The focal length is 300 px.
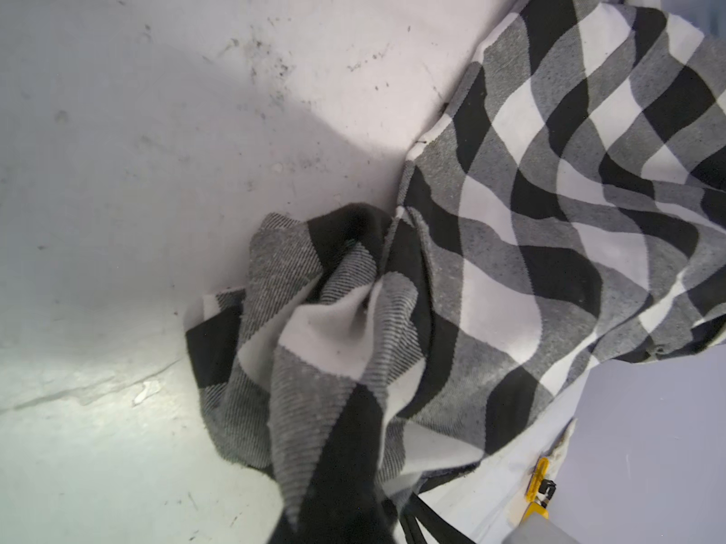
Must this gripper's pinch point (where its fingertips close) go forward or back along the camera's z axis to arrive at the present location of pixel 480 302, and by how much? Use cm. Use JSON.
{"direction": "forward", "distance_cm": 5.9}

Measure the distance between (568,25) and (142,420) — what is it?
31.9cm

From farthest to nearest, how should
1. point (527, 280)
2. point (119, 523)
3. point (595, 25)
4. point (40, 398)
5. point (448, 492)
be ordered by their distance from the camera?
1. point (448, 492)
2. point (595, 25)
3. point (527, 280)
4. point (119, 523)
5. point (40, 398)

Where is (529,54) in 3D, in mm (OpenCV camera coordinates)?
(106, -131, 206)

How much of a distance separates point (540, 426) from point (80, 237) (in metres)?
0.55

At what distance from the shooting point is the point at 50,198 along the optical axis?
0.08 metres

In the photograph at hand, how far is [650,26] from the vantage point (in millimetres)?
252

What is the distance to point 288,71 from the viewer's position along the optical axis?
0.12 m

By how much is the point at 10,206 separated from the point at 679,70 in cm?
42.8

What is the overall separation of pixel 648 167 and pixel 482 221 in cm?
20.7

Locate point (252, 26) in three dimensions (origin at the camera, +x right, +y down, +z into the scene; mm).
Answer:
(-41, -84, 107)

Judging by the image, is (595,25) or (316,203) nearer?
(316,203)

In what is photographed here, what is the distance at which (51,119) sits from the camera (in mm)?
78

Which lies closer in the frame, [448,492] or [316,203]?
[316,203]

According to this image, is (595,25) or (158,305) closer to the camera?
(158,305)

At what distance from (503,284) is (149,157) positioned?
0.544 feet

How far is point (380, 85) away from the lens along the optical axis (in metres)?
0.15

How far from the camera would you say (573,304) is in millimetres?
171

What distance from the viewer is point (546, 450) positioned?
0.52 m

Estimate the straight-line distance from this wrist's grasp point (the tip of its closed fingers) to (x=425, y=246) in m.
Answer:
0.09

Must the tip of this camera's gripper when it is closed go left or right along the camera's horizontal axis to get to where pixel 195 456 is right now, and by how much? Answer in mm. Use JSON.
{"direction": "left", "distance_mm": 65}

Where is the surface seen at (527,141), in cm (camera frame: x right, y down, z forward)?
(11.5, -8.7, 22.8)

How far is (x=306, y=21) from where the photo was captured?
0.391 feet

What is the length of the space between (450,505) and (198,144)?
37.6 centimetres

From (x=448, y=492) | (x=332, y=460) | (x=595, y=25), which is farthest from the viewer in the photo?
(x=448, y=492)

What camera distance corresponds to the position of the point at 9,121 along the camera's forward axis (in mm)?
73

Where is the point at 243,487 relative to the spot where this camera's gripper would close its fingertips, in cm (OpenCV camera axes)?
(-5.2, 5.3, 5.7)
